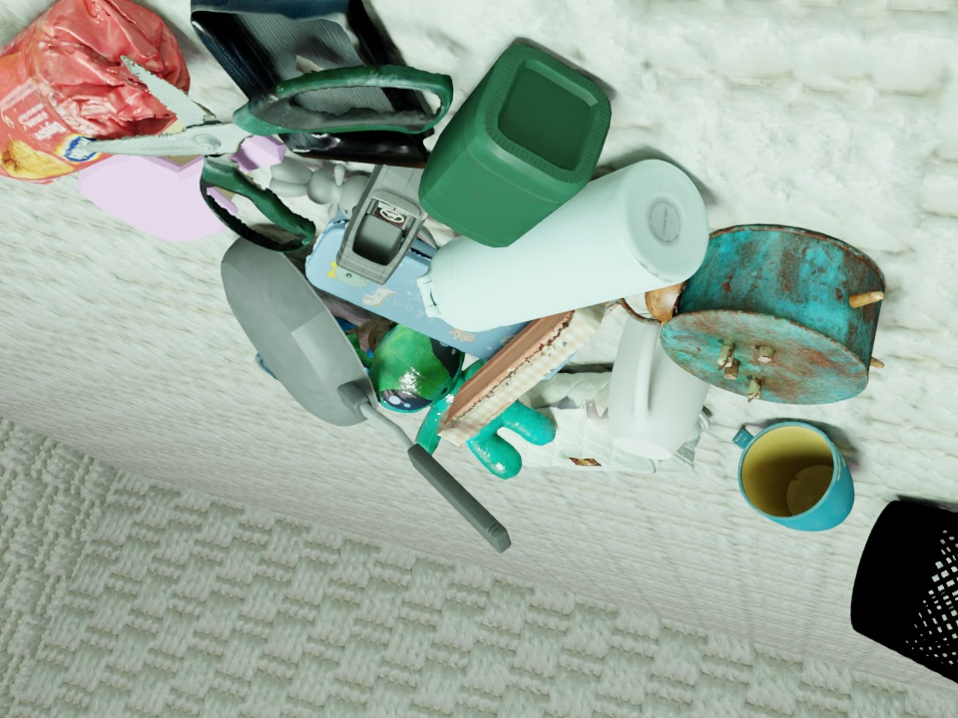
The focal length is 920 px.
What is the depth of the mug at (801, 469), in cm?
79.8
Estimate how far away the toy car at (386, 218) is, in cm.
54.7
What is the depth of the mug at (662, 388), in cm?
64.6
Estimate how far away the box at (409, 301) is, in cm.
66.6
